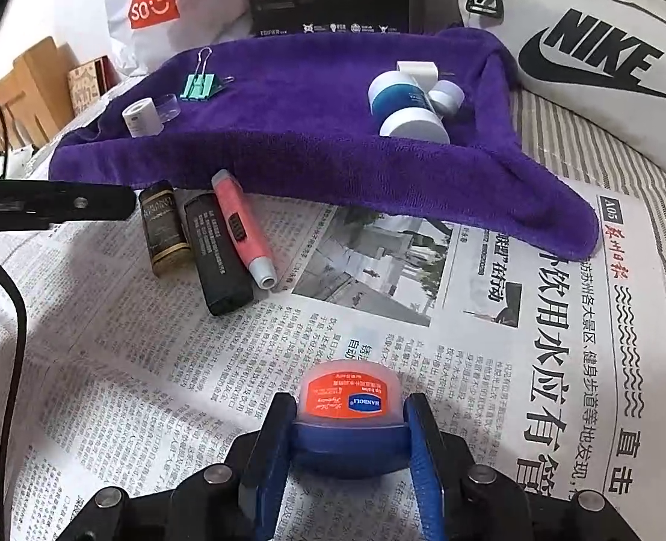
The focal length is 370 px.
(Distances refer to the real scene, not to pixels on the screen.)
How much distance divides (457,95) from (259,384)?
8.31 inches

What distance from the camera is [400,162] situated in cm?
16.2

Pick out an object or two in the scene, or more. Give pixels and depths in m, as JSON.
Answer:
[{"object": "mint binder clip", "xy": [201, 84], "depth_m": 0.305}, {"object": "black tube", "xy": [218, 256], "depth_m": 0.165}, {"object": "blue-and-white bottle", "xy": [402, 108], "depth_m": 0.182}, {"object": "white cube", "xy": [419, 70], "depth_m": 0.239}, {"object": "purple towel", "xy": [318, 141], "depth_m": 0.170}, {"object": "gold-trimmed dark tube", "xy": [163, 229], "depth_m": 0.185}]

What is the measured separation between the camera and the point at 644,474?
84mm

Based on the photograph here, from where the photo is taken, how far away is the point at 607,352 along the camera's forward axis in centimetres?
11.8

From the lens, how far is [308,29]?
15.86 inches

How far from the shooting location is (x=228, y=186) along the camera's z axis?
0.190 m

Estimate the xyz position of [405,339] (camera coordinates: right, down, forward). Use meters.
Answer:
(0.028, 0.026, 0.138)

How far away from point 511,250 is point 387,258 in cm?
6.0

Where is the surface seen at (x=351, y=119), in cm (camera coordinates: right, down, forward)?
(1.2, -10.6, 24.4)

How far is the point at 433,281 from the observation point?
0.155 metres

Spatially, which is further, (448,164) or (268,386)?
(448,164)

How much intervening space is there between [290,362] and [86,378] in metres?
0.101

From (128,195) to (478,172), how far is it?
0.174m

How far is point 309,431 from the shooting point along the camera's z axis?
0.096 metres

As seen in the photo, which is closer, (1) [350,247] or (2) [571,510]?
(2) [571,510]

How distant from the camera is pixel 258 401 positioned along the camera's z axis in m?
0.128

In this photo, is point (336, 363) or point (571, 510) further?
point (336, 363)
